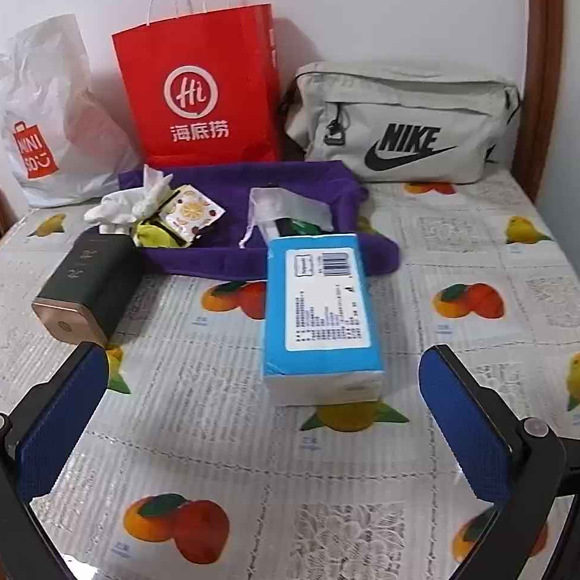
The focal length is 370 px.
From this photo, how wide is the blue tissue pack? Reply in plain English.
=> Roughly 8.6 cm.
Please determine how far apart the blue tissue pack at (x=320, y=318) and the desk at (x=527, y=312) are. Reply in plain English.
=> Looks like 23.9 cm.
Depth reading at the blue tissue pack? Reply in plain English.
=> I'd say 28.5 cm.
